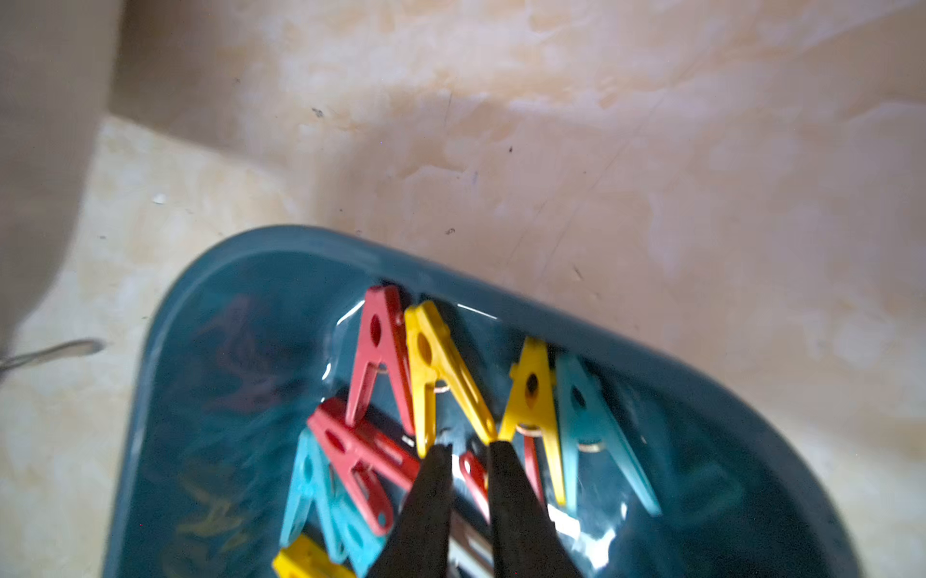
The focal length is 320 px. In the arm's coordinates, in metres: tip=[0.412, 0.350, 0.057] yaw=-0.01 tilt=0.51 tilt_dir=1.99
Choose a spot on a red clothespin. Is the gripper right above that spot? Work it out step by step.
Red clothespin: at (473, 482)
Where the gripper would land: (493, 430)
Error right in the image ≈ -0.009 m
Error up in the image ≈ -0.022 m
Image right, in the arm's axes = (cos(yaw), sin(yaw)) = (cos(-0.01), sin(-0.01)) = (1.000, -0.010)
Image up, in the arm's axes = (-sin(yaw), cos(yaw)) = (0.010, 1.000)
Move = error right × image right + error up × image up = -0.009 × (1.000, -0.010) + (-0.022) × (0.010, 1.000) = (-0.009, -0.022) m
Goal = tip + move = (0.412, 0.350) + (-0.009, -0.022) = (0.403, 0.328) m
Distance to move = √((-0.009)² + (-0.022)²) = 0.024 m
Lined up (within 0.02 m)? 0.024 ≥ 0.02, so no
